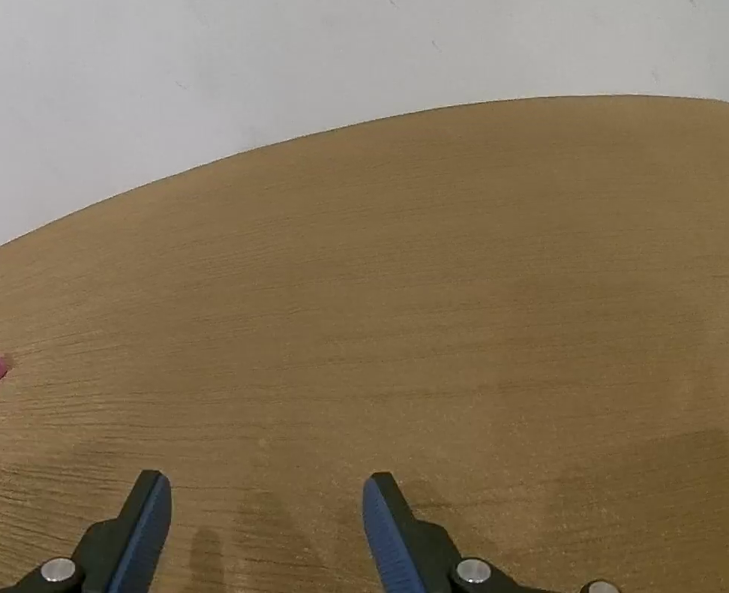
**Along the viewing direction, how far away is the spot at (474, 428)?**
0.172 m

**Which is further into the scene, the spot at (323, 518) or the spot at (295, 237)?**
the spot at (295, 237)

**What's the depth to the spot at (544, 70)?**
0.356 m

